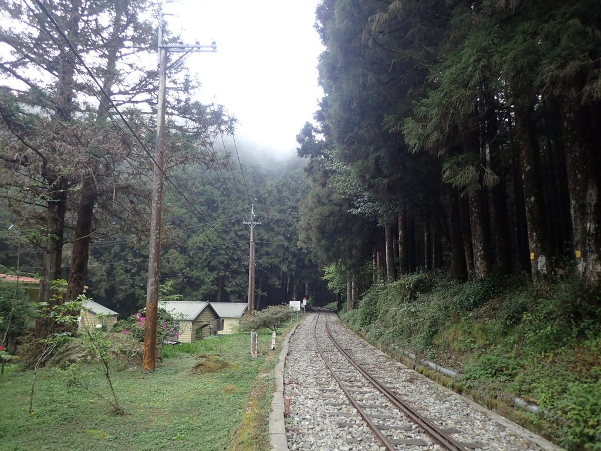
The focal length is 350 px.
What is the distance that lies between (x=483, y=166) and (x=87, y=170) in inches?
380

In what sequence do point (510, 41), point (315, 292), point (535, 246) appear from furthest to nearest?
point (315, 292)
point (535, 246)
point (510, 41)

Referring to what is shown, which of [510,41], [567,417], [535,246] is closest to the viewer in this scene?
[567,417]

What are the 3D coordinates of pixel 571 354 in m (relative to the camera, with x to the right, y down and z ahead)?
(4.27, 2.03, 5.52)

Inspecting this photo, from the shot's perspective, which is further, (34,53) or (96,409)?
(34,53)

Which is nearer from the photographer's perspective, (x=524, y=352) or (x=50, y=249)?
(x=524, y=352)

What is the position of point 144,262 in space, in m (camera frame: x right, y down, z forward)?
(-18.75, 4.41, 42.28)

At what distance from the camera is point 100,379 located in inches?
305

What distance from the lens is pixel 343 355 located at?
11555 millimetres

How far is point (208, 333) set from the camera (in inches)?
1174

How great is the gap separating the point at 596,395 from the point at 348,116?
8518 millimetres

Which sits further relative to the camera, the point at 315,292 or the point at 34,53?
the point at 315,292

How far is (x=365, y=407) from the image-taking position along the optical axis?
5.85 m

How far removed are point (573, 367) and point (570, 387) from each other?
592 millimetres

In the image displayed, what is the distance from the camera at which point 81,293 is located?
456 inches

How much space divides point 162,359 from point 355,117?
9.08 m

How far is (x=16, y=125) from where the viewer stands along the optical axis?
786 cm

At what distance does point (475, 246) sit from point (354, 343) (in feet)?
22.9

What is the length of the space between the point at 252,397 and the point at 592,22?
7.94 meters

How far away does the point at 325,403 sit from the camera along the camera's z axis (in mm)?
6020

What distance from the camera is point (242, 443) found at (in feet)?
14.1

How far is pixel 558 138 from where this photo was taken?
11078 mm

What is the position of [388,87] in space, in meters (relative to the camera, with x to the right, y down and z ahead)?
(2.34, -3.66, 9.35)
